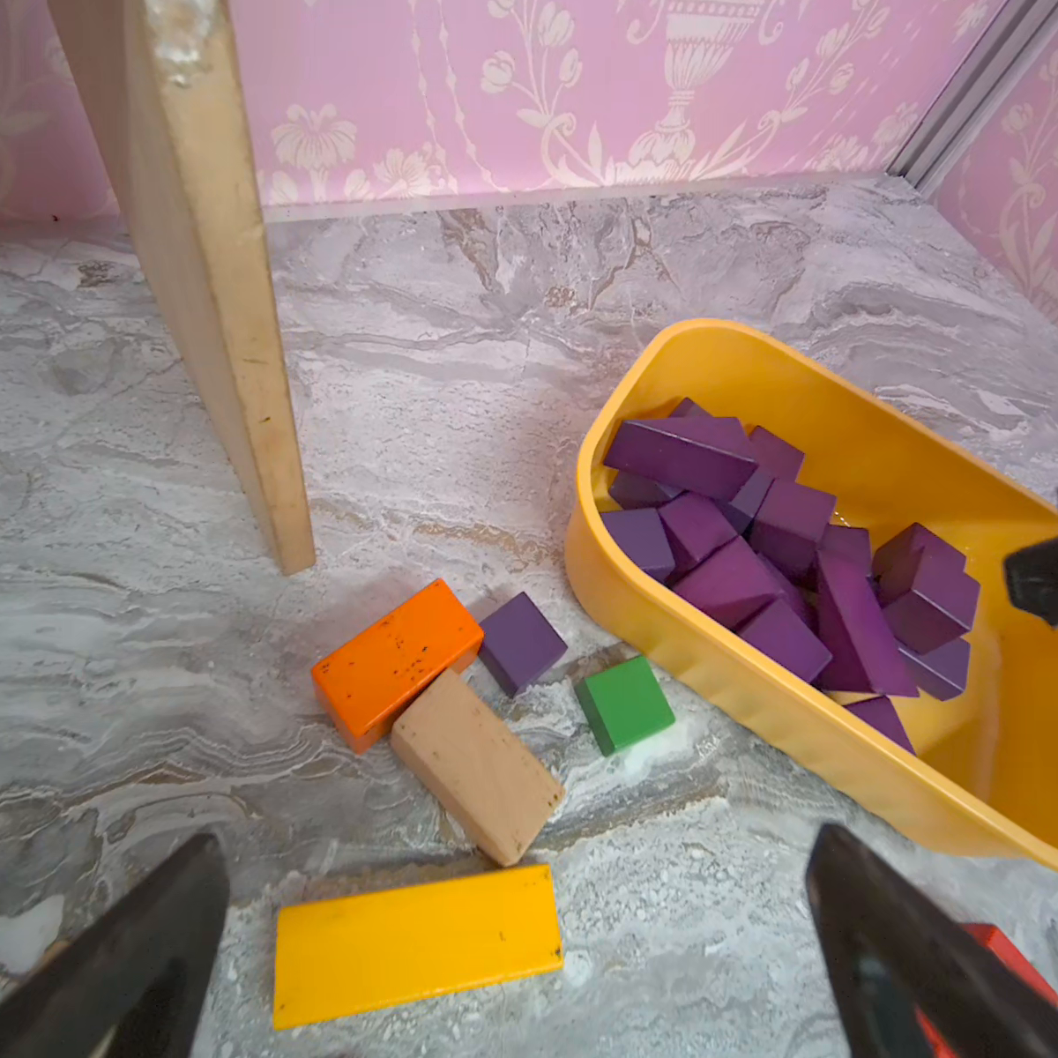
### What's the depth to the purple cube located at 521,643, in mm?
248mm

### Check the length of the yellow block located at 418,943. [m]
0.089m

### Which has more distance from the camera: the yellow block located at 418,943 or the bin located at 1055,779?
the bin

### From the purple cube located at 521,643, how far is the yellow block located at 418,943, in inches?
4.1in

